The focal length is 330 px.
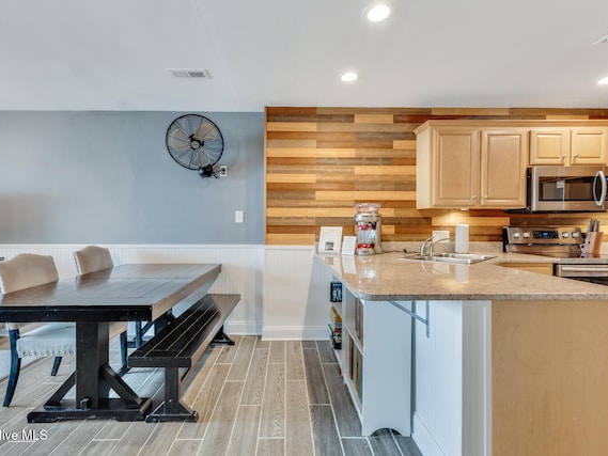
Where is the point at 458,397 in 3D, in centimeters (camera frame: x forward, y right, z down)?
(124, 56, 62)

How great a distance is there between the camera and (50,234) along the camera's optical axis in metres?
3.28

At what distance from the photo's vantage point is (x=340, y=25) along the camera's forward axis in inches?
75.8

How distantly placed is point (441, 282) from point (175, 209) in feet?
8.96

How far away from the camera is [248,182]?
336 cm

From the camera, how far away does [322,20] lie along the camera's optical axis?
6.17 ft

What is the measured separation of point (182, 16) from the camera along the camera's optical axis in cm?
185

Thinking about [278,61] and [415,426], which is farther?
[278,61]

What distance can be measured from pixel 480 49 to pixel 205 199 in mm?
2576

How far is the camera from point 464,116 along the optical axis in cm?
328

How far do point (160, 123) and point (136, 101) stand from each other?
311 millimetres

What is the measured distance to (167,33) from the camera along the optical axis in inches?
79.0

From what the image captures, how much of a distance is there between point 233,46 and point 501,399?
2320 millimetres

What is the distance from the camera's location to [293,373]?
2.47 m

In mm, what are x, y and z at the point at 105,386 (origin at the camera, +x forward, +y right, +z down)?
(1882, -1150, 914)

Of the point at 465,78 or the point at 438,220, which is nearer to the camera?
the point at 465,78

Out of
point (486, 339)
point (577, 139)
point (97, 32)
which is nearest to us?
point (486, 339)

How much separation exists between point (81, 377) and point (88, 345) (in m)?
0.20

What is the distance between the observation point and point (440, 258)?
98.5 inches

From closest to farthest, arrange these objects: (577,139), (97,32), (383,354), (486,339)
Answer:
1. (486,339)
2. (383,354)
3. (97,32)
4. (577,139)

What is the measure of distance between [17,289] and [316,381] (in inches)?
77.2

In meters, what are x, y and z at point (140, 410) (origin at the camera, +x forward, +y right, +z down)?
(1.83, -0.92, 1.02)

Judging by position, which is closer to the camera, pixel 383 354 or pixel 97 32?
pixel 383 354
